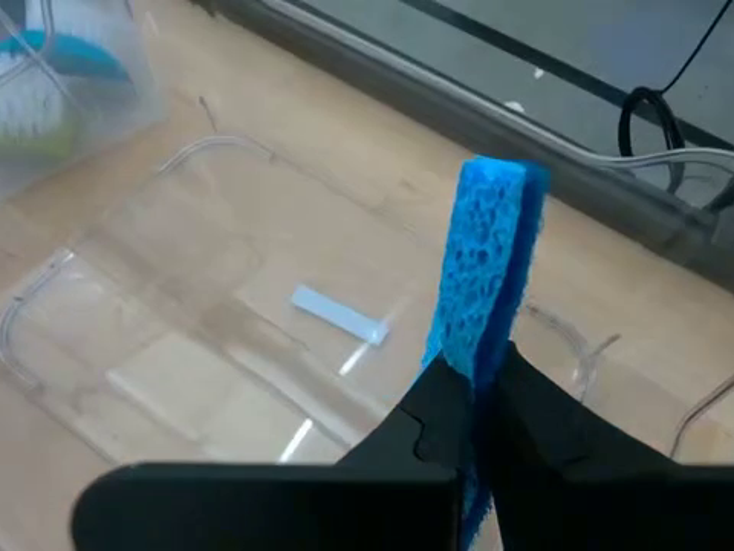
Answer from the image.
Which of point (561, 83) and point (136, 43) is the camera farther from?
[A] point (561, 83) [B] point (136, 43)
A

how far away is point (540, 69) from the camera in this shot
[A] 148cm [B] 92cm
A

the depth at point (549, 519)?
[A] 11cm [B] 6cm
B

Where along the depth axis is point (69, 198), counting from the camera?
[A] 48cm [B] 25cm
B

